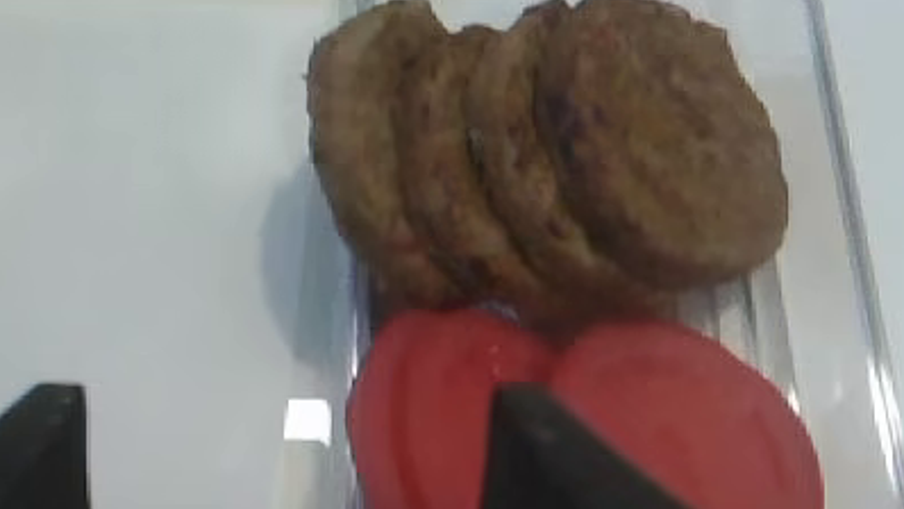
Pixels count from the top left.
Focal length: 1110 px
**The gripper must shift which way to line up with the brown meat patty near (650,114), left or right?**
right

**How far to go forward till I'm level with the brown meat patty near (650,114), in cm? Digits only.**
19.4

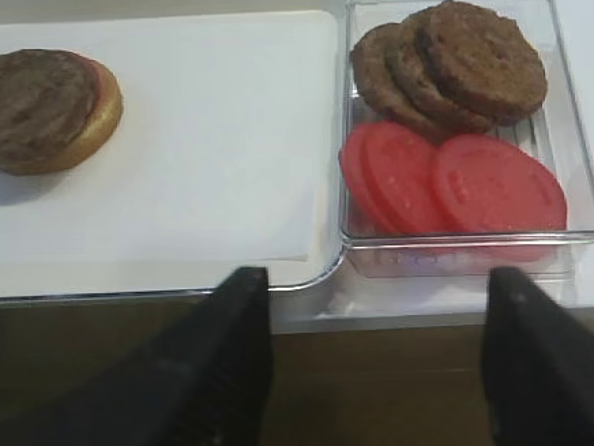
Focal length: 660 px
**The gripper must shift which way to line up with the brown meat patty near (19,104), left or right?**
left

**How far to go forward till I'm level with the brown meat patty near (19,104), in cm? Digits only.**
28.9

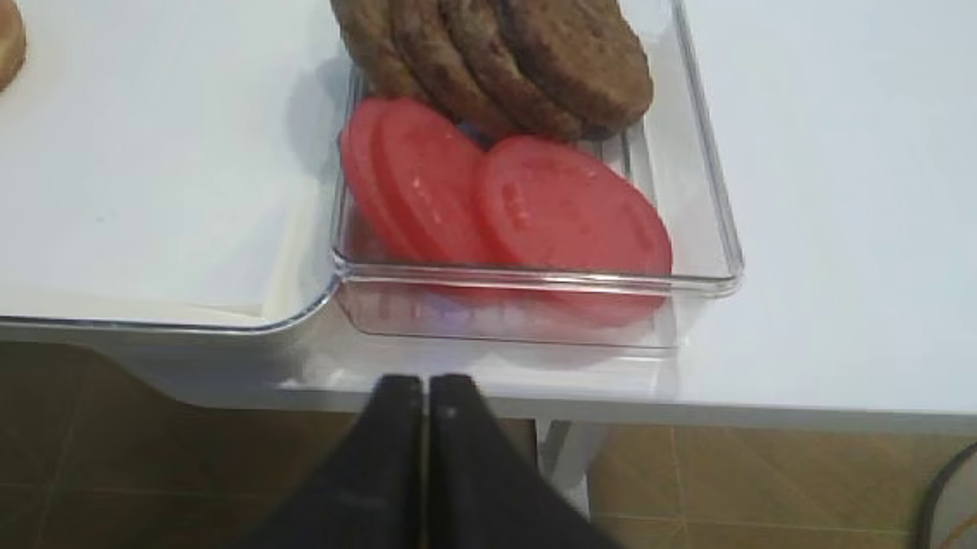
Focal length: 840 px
**The gripper must shift which way to line up with the brown meat patty near (572,40), left or right?**
right

**How far to go forward till I'm level with the brown meat patty near (572,40), in cm? Digits only.**
24.1

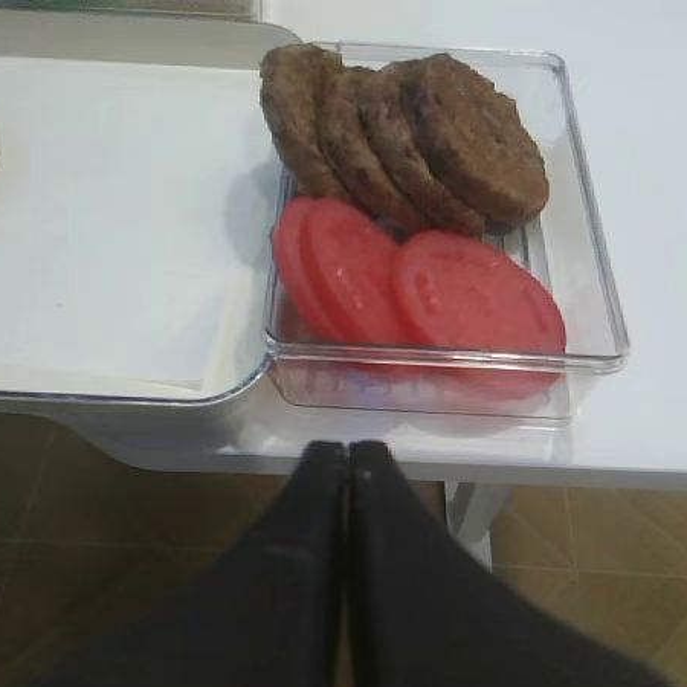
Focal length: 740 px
**How far to go forward till I'm level with the brown meat patty near (341,133), in cm? Digits only.**
22.3

